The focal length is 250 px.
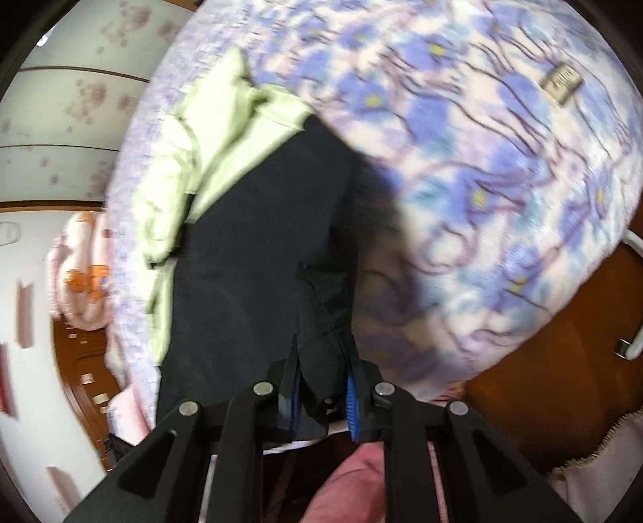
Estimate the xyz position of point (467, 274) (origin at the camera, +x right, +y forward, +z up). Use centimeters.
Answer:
(8.7, 13.1, 0.2)

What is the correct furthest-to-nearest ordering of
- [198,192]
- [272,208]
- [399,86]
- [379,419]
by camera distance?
[198,192], [272,208], [399,86], [379,419]

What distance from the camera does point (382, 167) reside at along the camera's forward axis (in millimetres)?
155

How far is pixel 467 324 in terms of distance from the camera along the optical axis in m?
0.134

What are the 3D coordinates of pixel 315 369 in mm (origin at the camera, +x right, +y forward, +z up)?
(-3, 95, -37)

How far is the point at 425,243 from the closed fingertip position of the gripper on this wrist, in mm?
86

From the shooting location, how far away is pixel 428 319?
0.482ft

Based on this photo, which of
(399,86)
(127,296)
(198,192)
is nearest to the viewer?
(399,86)

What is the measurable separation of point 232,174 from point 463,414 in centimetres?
28.8

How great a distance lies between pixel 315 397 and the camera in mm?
93

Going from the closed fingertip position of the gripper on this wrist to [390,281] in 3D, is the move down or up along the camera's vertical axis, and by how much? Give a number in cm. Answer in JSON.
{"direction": "up", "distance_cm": 3.4}

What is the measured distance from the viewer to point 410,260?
0.493 feet

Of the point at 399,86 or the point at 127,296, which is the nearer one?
the point at 399,86

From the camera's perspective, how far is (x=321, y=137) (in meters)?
0.178

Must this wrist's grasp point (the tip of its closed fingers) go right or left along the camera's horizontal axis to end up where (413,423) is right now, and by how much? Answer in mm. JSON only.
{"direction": "right", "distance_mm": 26}

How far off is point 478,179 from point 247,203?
0.203 m

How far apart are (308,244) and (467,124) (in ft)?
0.482

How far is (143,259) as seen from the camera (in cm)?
47.0

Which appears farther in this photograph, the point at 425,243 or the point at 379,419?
the point at 425,243

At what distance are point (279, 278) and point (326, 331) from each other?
0.370 ft

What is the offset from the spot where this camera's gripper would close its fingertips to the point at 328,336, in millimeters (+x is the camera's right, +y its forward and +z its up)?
(2, -26, 11)

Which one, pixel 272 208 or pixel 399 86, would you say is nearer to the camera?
pixel 399 86

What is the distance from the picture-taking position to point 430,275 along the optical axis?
0.144 m

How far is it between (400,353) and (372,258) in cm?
6.8

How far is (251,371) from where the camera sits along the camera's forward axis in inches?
9.32

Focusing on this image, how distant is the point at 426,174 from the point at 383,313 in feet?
0.316

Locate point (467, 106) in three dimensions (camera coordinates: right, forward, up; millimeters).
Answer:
(97, 114, 114)
